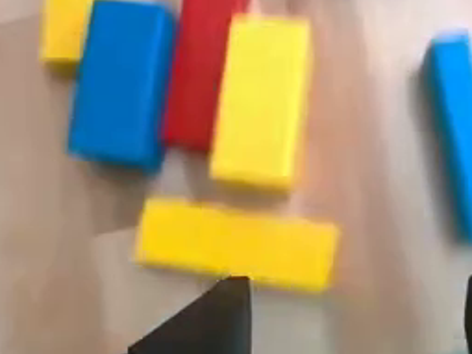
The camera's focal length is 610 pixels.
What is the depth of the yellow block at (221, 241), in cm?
23.3
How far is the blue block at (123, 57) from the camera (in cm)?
23.2
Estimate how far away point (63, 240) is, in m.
0.250
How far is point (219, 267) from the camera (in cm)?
22.8
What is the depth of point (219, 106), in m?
0.220
